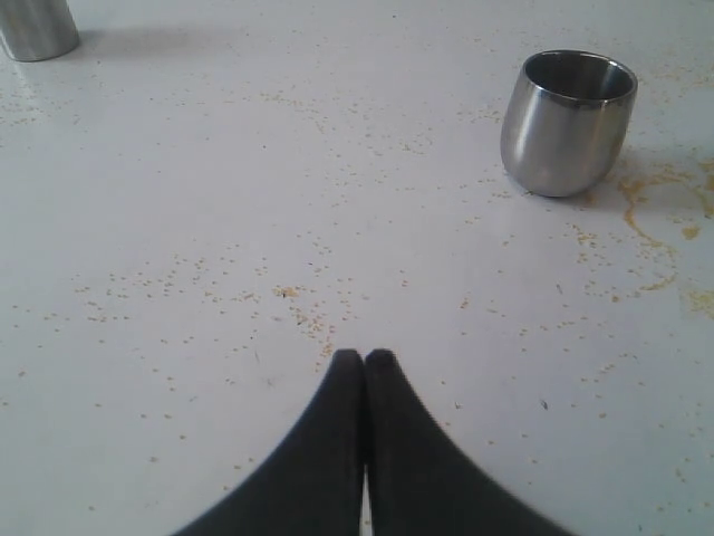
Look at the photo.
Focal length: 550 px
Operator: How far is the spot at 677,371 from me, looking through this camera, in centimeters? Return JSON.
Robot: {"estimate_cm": 26.3}
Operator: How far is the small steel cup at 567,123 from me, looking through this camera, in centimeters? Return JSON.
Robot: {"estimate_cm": 32.5}
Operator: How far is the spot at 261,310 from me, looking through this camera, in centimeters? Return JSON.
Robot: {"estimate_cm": 29.2}
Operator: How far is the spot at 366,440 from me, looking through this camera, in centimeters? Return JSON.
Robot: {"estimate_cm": 9.1}
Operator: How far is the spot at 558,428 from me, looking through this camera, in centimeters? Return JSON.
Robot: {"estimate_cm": 24.0}
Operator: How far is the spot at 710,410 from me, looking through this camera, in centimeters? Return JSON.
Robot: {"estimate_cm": 24.7}
